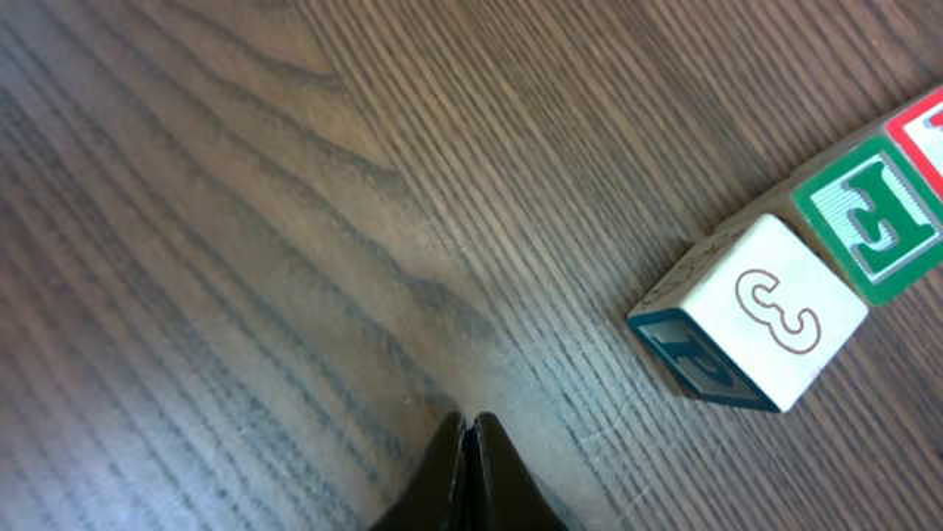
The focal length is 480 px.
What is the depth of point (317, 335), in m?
0.119
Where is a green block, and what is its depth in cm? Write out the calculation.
Position in the image: (870, 205)
Edge pixels: (836, 161), (920, 275)
Apparent size = √((920 − 836)² + (275 − 161)²) = 142 px
Real size ≈ 2.9 cm
Depth = focal length × real size ÷ apparent size = 480 × 2.9 ÷ 142 = 9.8 cm
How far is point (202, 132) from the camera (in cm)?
12.8
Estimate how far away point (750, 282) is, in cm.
9.8
